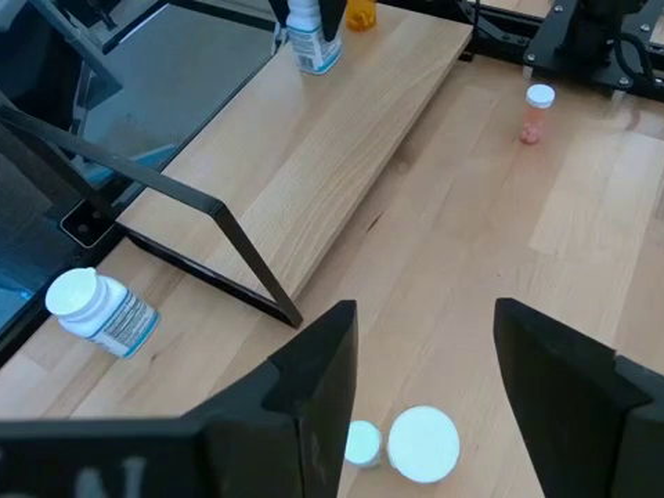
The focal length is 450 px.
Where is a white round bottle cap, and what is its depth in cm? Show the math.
Position in the image: (422, 440)
Opposite edges: (388, 444), (458, 444)
Apparent size = 458 - 388 = 70 px
Real size ≈ 4.5 cm
Depth = focal length * real size / apparent size = 450 * 4.5 / 70 = 28.9 cm
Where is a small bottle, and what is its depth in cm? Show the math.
Position in the image: (103, 313)
Opposite edges: (50, 285), (149, 334)
Apparent size = sqrt((149 - 50)^2 + (334 - 285)^2) = 110 px
Real size ≈ 8.8 cm
Depth = focal length * real size / apparent size = 450 * 8.8 / 110 = 36.0 cm
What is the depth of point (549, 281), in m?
0.406
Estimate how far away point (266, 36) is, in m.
2.078
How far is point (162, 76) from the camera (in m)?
1.983
